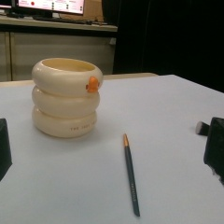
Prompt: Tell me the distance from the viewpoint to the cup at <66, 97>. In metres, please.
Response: ~0.269m

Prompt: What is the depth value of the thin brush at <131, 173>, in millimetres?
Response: ~242mm

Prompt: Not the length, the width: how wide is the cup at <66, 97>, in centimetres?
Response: ~9.6cm

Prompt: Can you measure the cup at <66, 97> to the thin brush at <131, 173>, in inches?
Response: ~4.9in

